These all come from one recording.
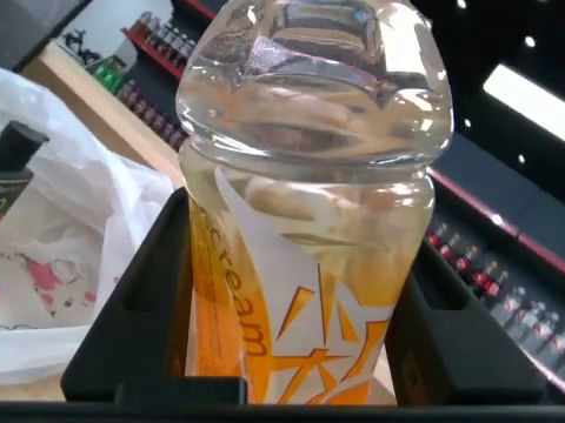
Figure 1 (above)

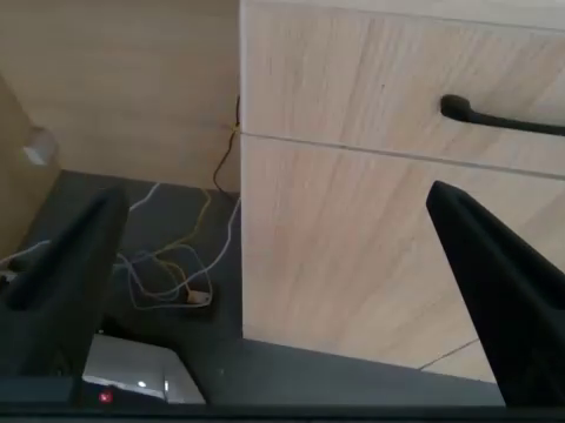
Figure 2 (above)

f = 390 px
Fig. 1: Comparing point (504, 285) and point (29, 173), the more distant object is point (504, 285).
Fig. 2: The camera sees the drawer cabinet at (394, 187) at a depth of one foot.
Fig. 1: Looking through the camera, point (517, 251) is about six feet away.
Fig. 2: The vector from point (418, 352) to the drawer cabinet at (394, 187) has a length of two feet.
